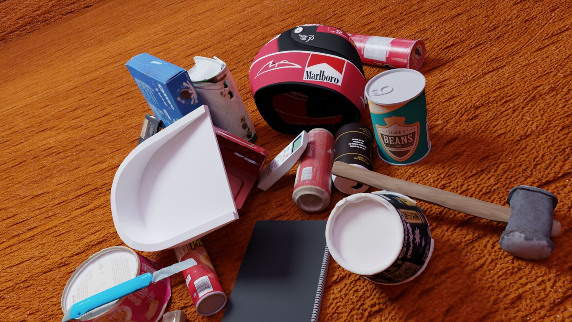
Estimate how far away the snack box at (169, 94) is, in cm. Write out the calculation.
Edges: (143, 52), (181, 118)
Physical size parallel to the image plane: about 16.6 cm
Size in pixels = sqrt((181 - 143)^2 + (118 - 52)^2) = 76 px
Focal length: about 410 px
Distance = focal length * physical size / size in pixels = 410 * 16.6 / 76 = 89.6 cm
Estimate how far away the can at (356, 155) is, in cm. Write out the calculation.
Edges: (356, 123), (350, 194)
Physical size parallel to the image plane: about 13.2 cm
Size in pixels = sqrt((356 - 350)^2 + (194 - 123)^2) = 71 px
Distance = focal length * physical size / size in pixels = 410 * 13.2 / 71 = 76.2 cm
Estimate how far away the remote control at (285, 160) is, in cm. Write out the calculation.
Edges: (257, 186), (307, 139)
Physical size parallel to the image plane: about 13.3 cm
Size in pixels = sqrt((307 - 257)^2 + (186 - 139)^2) = 69 px
Distance = focal length * physical size / size in pixels = 410 * 13.3 / 69 = 79.0 cm
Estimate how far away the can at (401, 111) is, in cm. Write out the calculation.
Edges: (394, 68), (402, 165)
Physical size parallel to the image plane: about 17.5 cm
Size in pixels = sqrt((402 - 394)^2 + (165 - 68)^2) = 97 px
Distance = focal length * physical size / size in pixels = 410 * 17.5 / 97 = 74.0 cm
